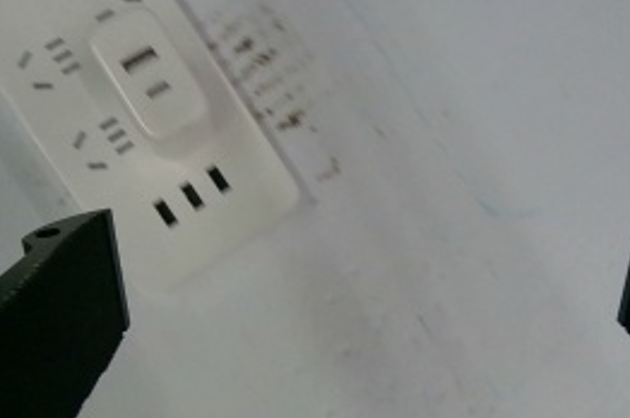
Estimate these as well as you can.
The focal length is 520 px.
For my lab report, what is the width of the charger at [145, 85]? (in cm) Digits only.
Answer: 3.1
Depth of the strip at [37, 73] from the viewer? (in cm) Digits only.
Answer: 22.6
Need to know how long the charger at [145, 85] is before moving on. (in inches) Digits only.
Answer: 2.2
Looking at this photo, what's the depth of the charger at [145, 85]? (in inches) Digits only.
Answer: 9.1
